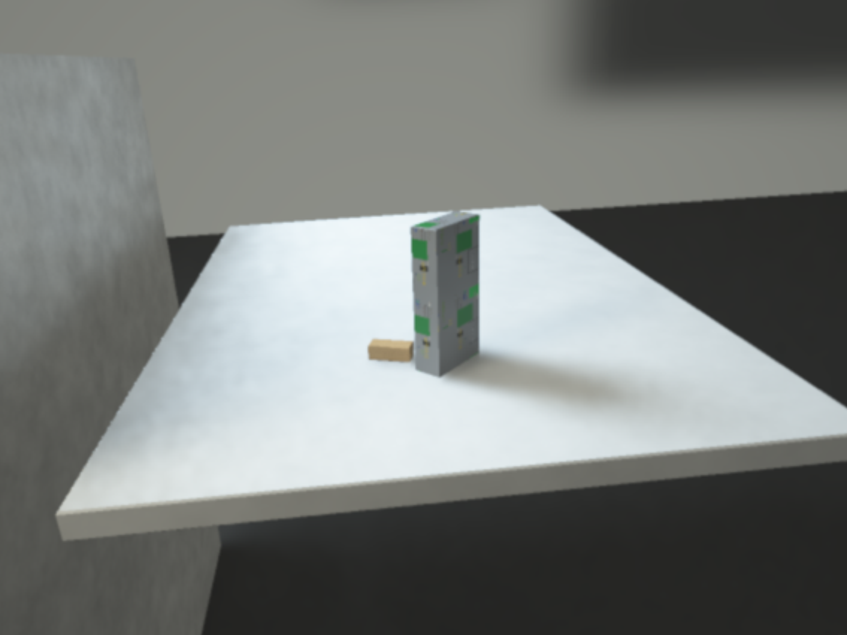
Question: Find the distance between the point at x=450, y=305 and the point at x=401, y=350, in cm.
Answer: 9.0 cm

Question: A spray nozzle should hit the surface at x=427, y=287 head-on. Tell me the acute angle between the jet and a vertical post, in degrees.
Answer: 90 degrees

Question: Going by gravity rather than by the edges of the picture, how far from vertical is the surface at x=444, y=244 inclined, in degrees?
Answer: 0 degrees

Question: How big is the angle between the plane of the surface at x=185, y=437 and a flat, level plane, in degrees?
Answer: 0 degrees

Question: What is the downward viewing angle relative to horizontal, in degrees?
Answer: 22 degrees

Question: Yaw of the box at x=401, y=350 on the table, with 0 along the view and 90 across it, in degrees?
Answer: 78 degrees

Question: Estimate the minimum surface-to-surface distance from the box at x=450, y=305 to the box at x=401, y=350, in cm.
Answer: 1.8 cm

